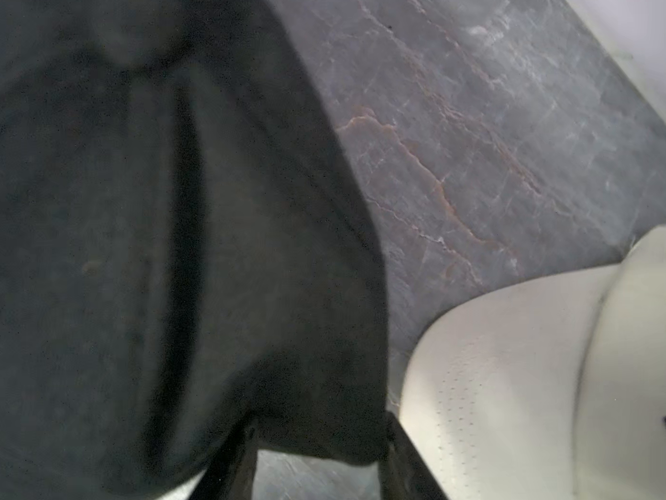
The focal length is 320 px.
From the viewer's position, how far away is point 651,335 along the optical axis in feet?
0.50

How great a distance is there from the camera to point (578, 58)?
0.640 ft

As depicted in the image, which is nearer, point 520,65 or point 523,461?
point 523,461

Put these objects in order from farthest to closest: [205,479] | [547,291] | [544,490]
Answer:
[547,291] > [544,490] > [205,479]

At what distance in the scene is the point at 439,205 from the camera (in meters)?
0.19

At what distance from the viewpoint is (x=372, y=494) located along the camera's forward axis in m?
0.17

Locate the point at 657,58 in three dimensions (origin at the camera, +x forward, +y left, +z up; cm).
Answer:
(18.4, -17.4, 9.6)

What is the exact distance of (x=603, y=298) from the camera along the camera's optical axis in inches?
6.82

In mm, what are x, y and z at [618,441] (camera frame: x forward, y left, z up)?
(145, -121, -76)

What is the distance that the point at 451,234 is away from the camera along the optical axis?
0.18 m

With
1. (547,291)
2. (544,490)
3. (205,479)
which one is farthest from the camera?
(547,291)

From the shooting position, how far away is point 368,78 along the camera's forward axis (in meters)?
0.20

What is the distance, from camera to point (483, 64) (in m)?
0.20

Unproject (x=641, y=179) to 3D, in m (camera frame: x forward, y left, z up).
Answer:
(0.186, -0.168, 0.036)

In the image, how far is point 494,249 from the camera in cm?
18.2

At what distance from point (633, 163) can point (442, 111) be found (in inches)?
4.16

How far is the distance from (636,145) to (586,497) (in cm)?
17.0

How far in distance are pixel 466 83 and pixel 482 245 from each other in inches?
3.53

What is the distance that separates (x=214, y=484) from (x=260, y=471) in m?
0.12

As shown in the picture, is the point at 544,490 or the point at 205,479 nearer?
the point at 205,479

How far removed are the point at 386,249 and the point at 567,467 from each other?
124 millimetres

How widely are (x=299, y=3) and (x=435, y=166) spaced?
130 mm

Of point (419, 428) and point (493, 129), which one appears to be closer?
point (419, 428)
